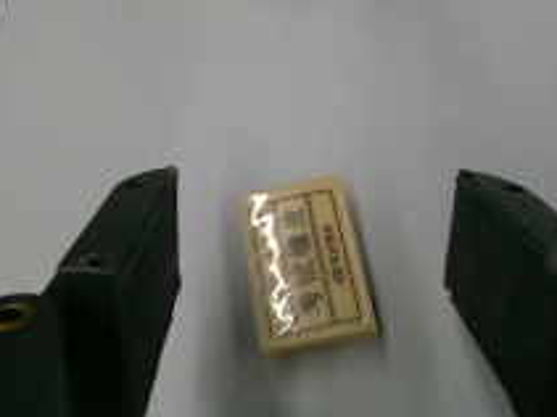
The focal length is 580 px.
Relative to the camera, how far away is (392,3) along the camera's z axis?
15.1 centimetres

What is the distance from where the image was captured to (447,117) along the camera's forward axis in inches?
5.42

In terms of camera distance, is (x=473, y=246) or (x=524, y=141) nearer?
(x=473, y=246)

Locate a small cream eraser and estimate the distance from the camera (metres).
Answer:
[307, 265], 0.115 metres

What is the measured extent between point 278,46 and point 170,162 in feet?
0.139

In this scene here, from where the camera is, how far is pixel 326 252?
115mm

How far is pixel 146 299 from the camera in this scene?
0.256 feet

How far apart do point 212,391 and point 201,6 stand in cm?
10.2

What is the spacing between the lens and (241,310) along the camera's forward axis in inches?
4.98

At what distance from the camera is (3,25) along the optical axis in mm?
164

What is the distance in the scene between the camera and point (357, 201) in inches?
5.22

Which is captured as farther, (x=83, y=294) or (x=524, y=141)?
(x=524, y=141)

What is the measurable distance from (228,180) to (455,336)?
0.061m

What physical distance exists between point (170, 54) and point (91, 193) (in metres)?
0.044

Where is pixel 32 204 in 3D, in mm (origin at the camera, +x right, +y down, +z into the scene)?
(-61, -1, 142)

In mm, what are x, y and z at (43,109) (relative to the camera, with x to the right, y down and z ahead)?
(-64, -27, 151)

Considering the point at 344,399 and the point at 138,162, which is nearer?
the point at 344,399

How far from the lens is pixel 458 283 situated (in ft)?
0.350
